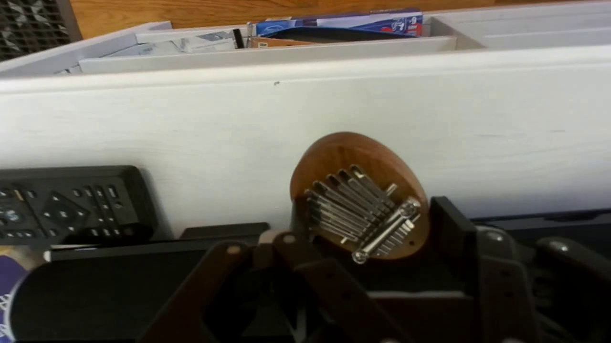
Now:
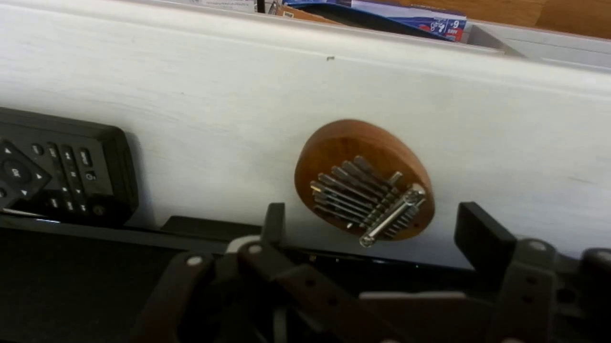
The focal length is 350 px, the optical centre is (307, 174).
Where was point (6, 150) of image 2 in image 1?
[54, 198]
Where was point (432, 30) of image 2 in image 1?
[394, 30]
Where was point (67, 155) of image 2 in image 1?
[99, 193]
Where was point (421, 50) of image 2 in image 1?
[342, 64]
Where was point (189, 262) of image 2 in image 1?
on the gripper
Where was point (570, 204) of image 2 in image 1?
[488, 157]
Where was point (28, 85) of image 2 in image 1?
[61, 146]
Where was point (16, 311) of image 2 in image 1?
[81, 317]
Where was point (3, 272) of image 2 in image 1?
[66, 291]
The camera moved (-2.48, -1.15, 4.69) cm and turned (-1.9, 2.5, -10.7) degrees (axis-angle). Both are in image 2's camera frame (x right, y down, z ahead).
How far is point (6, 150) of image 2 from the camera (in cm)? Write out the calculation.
In image 1: (54, 198)
Lens distortion: small
Corrected for the turn = (54, 198) rotated by (1.9, -2.5, 10.7) degrees = (31, 137)
Disparity in x = 31 - 6 = 25 px
Pixels from centre = 31 - 307 = -276 px
Depth = (focal length * move right - pixels from centre * move ahead) / disparity = (350 * (-2.48) - (-276) * 4.69) / 25 = (-868 - (-1294.44)) / 25 = 426.44 / 25 = 17.1 cm
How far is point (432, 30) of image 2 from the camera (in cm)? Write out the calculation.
In image 1: (394, 30)
Lens distortion: small
Corrected for the turn = (394, 30) rotated by (1.9, -2.5, 10.7) degrees = (405, 35)
Disparity in x = 405 - 432 = -27 px
Pixels from centre = 405 - 307 = 98 px
Depth = (focal length * move right - pixels from centre * move ahead) / disparity = (350 * (-2.48) - 98 * 4.69) / (-27) = (-868 - 459.62) / (-27) = -1327.62 / (-27) = 49.2 cm
